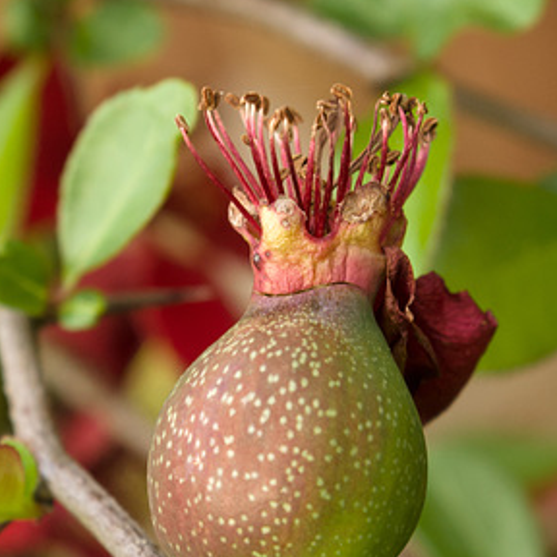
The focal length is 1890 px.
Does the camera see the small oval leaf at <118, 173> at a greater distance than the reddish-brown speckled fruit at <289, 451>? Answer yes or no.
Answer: Yes
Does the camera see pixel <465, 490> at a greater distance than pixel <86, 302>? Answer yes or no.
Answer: Yes
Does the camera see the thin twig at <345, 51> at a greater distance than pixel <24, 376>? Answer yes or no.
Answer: Yes
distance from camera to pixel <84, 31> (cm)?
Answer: 19.2 centimetres
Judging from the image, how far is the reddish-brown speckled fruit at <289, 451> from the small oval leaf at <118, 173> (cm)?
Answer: 4.1 centimetres
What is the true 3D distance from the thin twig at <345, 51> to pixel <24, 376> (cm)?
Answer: 6.1 centimetres
